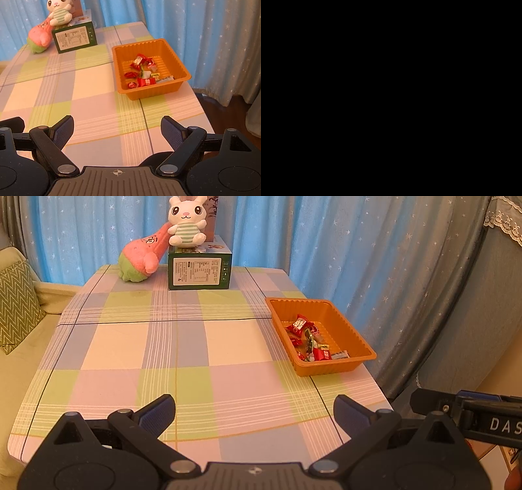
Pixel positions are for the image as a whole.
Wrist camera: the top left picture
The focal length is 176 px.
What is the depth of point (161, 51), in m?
0.678
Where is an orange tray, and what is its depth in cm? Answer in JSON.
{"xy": [173, 55], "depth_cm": 57.7}
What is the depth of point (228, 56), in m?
1.093
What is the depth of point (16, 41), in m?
1.340
